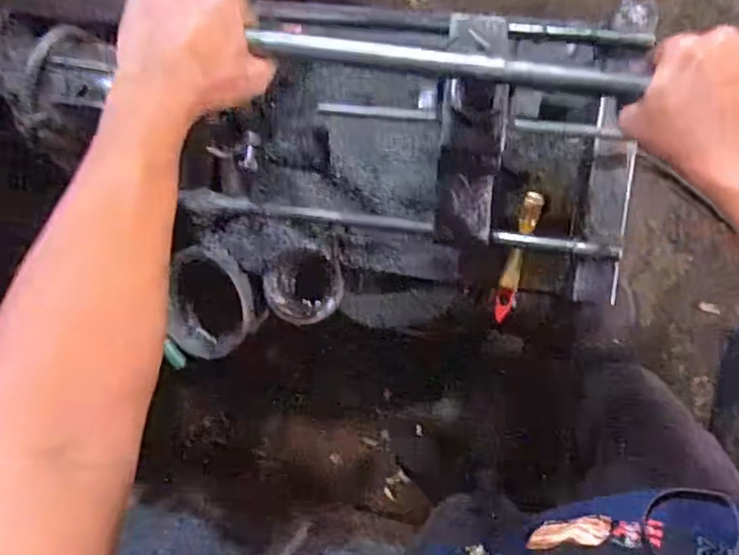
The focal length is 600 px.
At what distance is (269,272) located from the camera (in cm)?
68.6

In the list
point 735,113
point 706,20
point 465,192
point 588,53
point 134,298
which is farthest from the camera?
point 706,20

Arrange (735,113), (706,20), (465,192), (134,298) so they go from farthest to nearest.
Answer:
(706,20), (465,192), (735,113), (134,298)

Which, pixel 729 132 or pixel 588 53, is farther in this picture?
pixel 588 53

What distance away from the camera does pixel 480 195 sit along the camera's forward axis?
58.0 cm

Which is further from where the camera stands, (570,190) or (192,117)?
(570,190)

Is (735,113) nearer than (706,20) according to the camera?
Yes

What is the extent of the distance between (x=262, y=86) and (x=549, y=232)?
363 millimetres

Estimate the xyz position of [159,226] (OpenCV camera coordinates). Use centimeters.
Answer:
(-12.0, -2.9, 35.0)

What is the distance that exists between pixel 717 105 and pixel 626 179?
0.207m

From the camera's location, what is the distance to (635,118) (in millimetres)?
399

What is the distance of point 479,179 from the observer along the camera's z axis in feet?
1.888

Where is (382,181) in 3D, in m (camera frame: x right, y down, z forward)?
(0.024, -0.173, 1.083)

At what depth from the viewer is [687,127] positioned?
15.04 inches

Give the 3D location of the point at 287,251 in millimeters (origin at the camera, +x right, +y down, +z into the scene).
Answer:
(-90, -29, 668)

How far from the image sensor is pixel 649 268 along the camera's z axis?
1.243m

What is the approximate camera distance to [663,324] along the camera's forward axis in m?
1.245

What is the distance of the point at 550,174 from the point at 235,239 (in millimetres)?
353

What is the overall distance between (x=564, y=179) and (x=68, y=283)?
510mm

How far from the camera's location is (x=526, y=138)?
64.9cm

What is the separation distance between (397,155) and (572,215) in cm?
47.1

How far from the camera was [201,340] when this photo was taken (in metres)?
0.731
